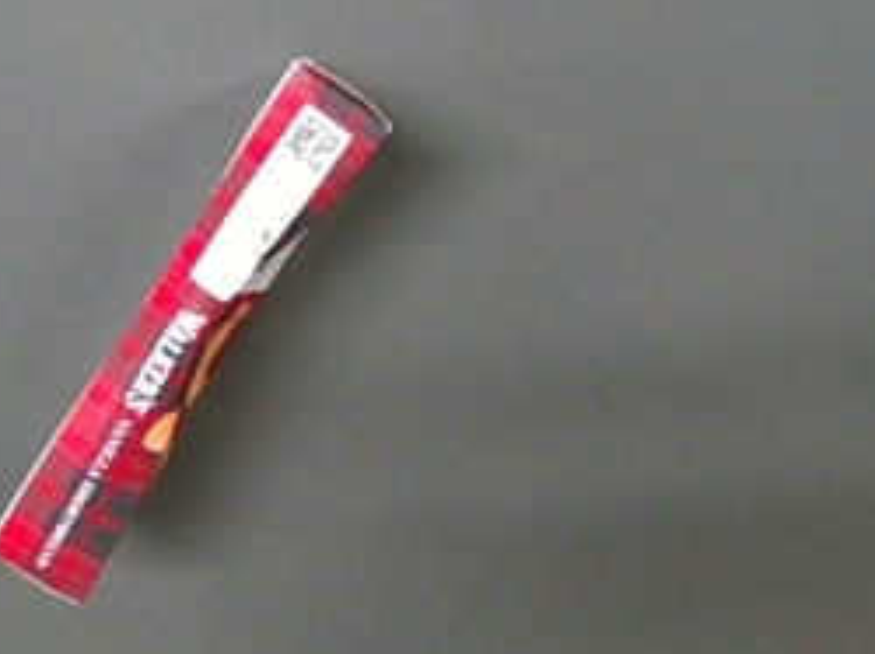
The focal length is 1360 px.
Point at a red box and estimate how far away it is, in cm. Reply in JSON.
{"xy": [190, 337], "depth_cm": 50.1}
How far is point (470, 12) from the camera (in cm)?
55.5
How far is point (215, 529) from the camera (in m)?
0.59
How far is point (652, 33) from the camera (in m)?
0.56
